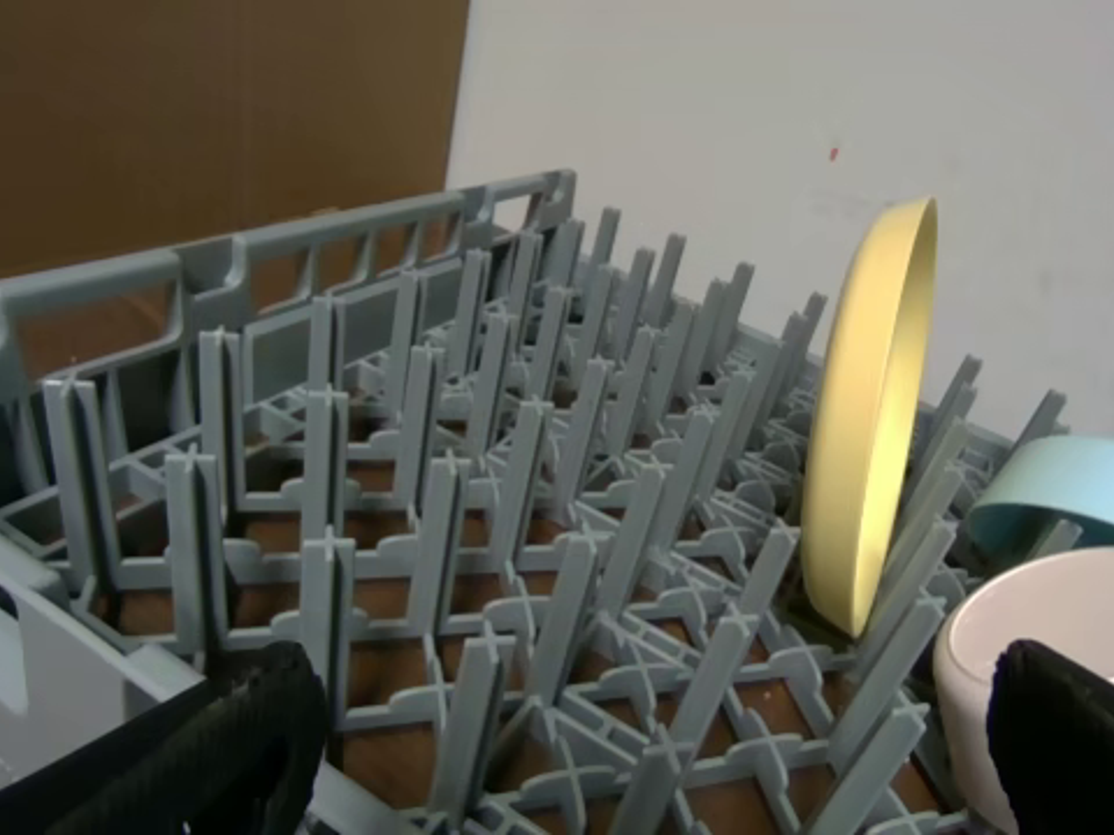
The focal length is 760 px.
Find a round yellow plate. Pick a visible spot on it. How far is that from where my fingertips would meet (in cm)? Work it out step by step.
Where the fingertips would meet: at (639, 686), depth ~ 9.5 cm
Round yellow plate: at (880, 332), depth ~ 24.4 cm
Ahead = object depth - fingertip depth = 24.4 - 9.5 = 14.9 cm
Right of the fingertips ~ 7.7 cm
Down from the fingertips ~ -6.2 cm
Distance = sqrt(ahead**2 + right**2 + down**2) = sqrt(14.9**2 + 7.7**2 + (-6.2)**2) = 17.9 cm
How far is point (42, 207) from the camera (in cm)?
43.0
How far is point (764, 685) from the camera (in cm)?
31.4
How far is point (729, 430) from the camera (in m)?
0.380
